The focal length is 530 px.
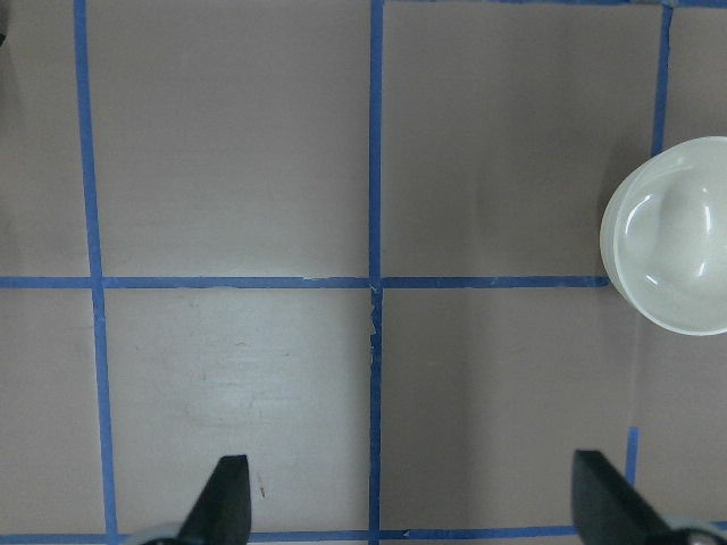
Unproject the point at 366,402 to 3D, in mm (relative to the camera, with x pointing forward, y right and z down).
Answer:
(476, 0, 116)

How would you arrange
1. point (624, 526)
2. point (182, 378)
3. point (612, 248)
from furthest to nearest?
point (182, 378) → point (612, 248) → point (624, 526)

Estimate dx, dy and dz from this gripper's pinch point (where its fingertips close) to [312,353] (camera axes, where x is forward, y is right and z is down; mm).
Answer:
(308, -60, 13)

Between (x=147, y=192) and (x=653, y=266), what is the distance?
44.4 centimetres

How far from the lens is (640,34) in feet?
1.449

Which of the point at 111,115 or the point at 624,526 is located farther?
the point at 111,115

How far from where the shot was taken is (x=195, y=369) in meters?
0.466

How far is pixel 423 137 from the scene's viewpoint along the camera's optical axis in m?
0.447

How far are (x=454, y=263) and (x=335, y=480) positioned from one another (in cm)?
22.7

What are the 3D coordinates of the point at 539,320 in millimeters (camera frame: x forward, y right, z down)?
(472, 155, 41)

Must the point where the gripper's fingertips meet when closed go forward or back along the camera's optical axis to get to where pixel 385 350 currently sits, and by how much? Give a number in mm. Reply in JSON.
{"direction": "forward", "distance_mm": 310}

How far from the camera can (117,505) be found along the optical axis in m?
0.480

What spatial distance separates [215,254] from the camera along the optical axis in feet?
1.487

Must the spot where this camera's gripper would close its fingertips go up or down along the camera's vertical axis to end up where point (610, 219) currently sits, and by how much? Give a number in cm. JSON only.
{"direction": "up", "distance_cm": 10.0}

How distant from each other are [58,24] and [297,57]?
0.633 feet

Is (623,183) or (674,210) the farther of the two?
(674,210)

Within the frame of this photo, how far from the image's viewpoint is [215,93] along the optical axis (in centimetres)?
43.5

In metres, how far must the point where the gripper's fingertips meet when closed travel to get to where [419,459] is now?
0.346

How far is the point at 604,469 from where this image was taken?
0.430 feet

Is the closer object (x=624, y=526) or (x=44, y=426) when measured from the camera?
(x=624, y=526)

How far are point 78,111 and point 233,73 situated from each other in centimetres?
13.1

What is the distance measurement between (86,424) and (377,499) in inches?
10.67

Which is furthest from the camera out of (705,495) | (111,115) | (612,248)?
(705,495)

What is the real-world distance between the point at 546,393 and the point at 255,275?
0.932 ft

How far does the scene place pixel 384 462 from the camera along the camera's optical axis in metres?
0.484

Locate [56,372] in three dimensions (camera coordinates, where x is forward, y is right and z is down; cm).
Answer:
(46.2, -27.2, 8.6)

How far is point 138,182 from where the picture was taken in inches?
17.42
